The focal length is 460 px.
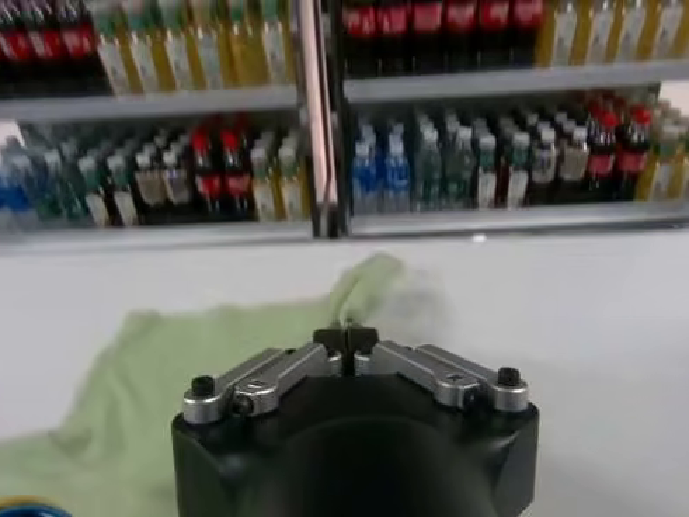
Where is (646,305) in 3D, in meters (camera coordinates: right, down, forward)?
(0.159, 0.025, 0.236)

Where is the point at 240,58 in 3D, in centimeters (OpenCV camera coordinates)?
(-23.2, -44.8, 103.7)

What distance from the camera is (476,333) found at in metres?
0.228

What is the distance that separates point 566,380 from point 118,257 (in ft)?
0.897

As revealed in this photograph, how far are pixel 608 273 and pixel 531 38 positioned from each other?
92.3 cm

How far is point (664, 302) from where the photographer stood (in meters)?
0.236

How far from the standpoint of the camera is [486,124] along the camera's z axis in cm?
122.5

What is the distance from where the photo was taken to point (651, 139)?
41.53 inches

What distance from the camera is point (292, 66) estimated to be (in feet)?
3.379

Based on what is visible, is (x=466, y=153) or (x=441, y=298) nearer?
(x=441, y=298)

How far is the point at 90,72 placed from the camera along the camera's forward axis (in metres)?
1.060

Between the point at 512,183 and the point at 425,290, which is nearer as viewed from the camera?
the point at 425,290

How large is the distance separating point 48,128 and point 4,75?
324 mm

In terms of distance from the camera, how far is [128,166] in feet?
3.888

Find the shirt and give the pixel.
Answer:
(185,380)

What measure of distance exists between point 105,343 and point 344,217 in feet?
3.012

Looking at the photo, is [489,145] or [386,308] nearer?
[386,308]

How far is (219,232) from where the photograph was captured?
1.187 m
